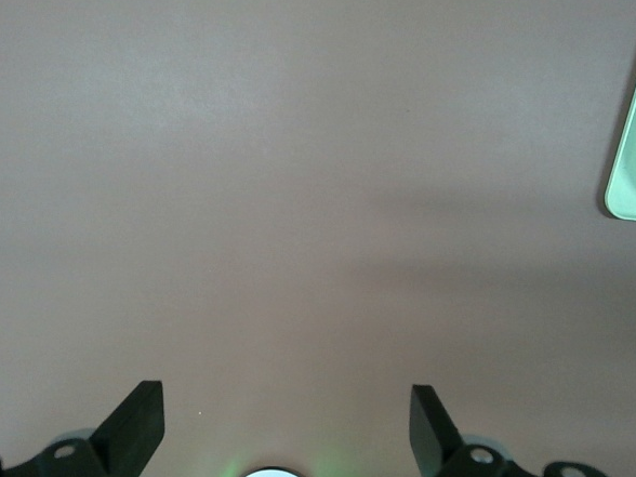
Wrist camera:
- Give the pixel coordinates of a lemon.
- I don't see the lemon anywhere in the frame.
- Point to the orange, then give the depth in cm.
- This image doesn't seem to have an orange in it.
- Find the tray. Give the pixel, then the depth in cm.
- (626,170), 58 centimetres
